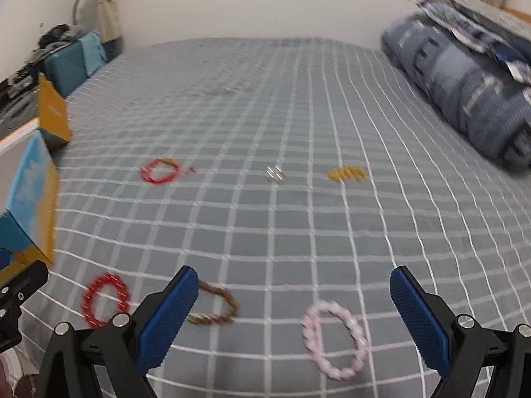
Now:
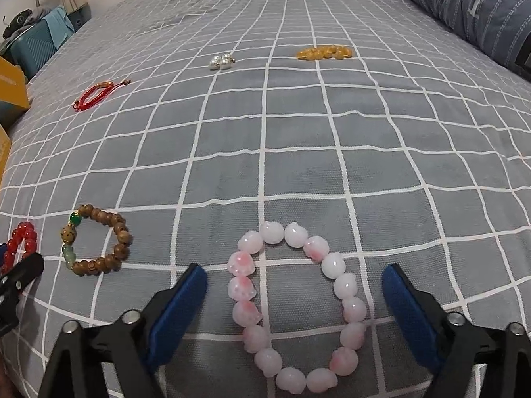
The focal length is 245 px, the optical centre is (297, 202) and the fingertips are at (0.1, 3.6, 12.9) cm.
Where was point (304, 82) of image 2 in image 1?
[335, 206]
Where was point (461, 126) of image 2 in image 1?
[433, 239]
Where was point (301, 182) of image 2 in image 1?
[336, 280]
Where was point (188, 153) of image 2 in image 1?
[266, 252]
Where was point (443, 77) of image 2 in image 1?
[429, 194]
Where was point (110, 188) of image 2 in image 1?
[210, 269]
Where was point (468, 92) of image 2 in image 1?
[446, 206]
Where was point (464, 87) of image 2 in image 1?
[443, 202]
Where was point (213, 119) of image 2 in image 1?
[279, 231]
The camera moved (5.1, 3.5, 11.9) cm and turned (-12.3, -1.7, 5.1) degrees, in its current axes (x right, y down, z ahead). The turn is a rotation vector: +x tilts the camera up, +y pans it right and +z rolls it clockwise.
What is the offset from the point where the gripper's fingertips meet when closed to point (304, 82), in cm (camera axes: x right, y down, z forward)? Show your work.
In image 1: (335, 206)
Lens distortion: too large to triangulate
Estimated depth ≈ 19.6 cm
Right of the camera ≈ 0.6 cm
Down from the camera ≈ -10.5 cm
Offset = (right, down, depth) - fingertips = (0.6, -10.5, 19.6) - (0.1, 3.6, 12.9) = (0.5, -14.1, 6.7) cm
Is that point where the fingertips would close? no
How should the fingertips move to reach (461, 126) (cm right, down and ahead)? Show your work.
In image 1: (433, 239)
Lens distortion: too large to triangulate
Estimated depth ≈ 17.4 cm
Right of the camera ≈ 14.5 cm
Down from the camera ≈ -6.8 cm
Offset = (right, down, depth) - fingertips = (14.5, -6.8, 17.4) - (0.1, 3.6, 12.9) = (14.4, -10.4, 4.5) cm
Is that point where the fingertips would close? no
